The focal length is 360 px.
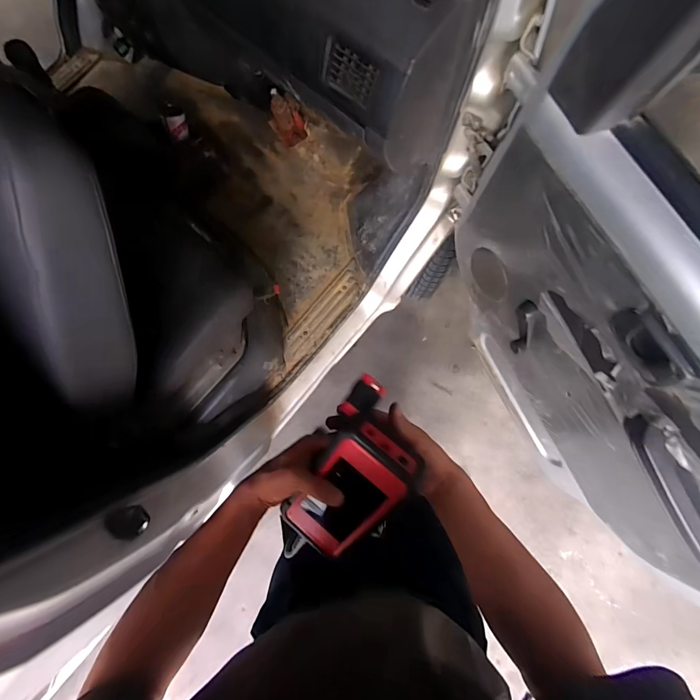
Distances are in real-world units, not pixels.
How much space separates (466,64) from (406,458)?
1.809ft

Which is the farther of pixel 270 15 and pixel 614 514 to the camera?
pixel 614 514

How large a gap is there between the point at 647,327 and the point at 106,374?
0.745 m

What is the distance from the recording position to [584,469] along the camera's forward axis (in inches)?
30.63

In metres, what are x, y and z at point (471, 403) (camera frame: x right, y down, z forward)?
(0.515, 0.227, 1.528)

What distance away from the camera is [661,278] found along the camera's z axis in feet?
1.451

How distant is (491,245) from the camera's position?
2.331ft

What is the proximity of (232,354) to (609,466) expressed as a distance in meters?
0.803

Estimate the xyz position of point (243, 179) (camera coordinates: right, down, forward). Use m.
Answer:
(-0.351, -0.559, 1.144)

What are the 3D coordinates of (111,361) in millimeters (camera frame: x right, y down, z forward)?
(-343, 16, 502)

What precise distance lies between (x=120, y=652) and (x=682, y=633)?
199.0 centimetres

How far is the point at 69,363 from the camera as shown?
44.1 centimetres

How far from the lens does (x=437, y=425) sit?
4.935 ft

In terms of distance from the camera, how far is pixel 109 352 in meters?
0.487

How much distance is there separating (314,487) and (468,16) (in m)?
0.612

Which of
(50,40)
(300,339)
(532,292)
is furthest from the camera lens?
(50,40)

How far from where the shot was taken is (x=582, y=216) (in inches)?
19.28

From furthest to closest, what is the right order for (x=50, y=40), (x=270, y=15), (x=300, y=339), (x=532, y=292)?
(x=50, y=40) → (x=300, y=339) → (x=532, y=292) → (x=270, y=15)

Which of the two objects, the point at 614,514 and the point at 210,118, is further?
the point at 210,118

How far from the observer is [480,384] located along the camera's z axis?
1535mm

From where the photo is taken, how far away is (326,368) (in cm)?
111.2

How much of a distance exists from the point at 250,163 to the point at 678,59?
42.19 inches
